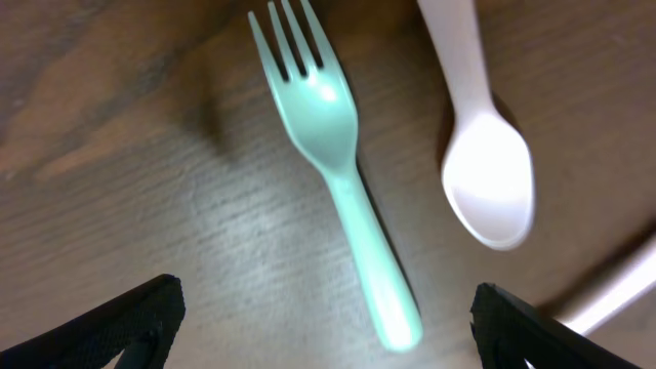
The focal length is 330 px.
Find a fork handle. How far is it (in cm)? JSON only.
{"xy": [391, 301], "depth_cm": 14.9}
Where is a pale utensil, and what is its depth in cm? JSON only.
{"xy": [313, 97], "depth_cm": 11.7}
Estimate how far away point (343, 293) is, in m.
0.156
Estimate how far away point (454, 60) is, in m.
0.111
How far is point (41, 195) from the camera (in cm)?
13.0
